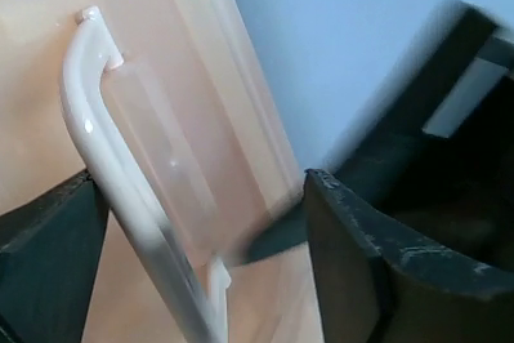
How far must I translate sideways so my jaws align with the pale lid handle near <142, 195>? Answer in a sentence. The lateral shift required before the jaws line up with the pale lid handle near <142, 195> is 0.015 m to the left.
